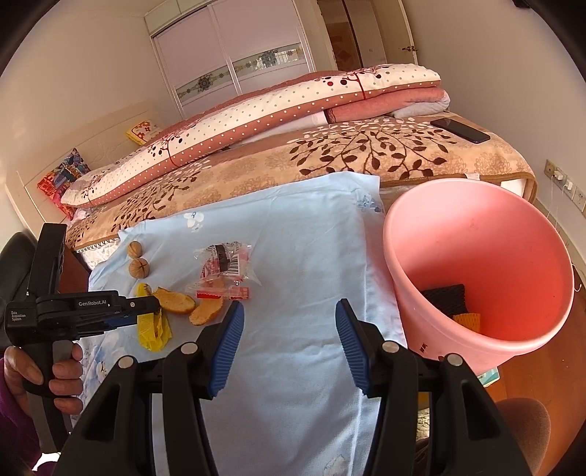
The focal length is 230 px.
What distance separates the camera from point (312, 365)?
0.15 m

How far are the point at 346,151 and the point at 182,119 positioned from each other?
2.81 meters

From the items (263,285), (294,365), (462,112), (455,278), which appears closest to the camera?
(294,365)

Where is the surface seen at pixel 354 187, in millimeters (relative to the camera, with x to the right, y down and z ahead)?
(89, -87, 301)

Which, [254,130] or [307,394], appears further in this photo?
[254,130]

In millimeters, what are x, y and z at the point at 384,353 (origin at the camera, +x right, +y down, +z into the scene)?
(35, 39, 73)

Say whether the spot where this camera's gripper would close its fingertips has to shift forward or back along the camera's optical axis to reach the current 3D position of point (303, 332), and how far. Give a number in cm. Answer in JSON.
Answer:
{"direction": "forward", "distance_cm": 5.0}

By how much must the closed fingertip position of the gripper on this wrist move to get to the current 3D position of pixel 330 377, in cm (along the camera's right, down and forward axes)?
(2.8, 5.7, 1.4)

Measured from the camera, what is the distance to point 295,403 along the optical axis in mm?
135

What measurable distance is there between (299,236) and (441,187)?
0.623 ft

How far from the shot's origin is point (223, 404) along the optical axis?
5.65 inches

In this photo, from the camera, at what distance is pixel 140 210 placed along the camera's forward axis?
522mm

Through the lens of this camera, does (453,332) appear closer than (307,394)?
Yes

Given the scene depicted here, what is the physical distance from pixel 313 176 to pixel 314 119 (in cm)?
26.7

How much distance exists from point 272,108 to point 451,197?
18.83 inches

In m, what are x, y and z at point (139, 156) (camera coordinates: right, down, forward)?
(-0.569, -0.346, 0.655)

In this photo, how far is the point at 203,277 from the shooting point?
0.22 m

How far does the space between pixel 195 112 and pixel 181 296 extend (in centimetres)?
289.2

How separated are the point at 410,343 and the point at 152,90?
2.93m

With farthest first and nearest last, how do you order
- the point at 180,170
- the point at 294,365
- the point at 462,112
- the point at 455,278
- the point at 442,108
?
the point at 462,112 > the point at 180,170 > the point at 442,108 > the point at 455,278 > the point at 294,365

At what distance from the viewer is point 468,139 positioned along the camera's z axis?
324 mm

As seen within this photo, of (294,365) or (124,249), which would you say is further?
(124,249)

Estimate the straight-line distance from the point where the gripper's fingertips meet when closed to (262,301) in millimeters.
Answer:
94

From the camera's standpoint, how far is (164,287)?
0.27 metres

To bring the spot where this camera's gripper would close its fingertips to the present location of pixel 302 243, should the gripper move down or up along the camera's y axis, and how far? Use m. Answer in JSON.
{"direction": "up", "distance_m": 0.043}

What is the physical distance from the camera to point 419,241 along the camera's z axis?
0.26m

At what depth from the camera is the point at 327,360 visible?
15.4 centimetres
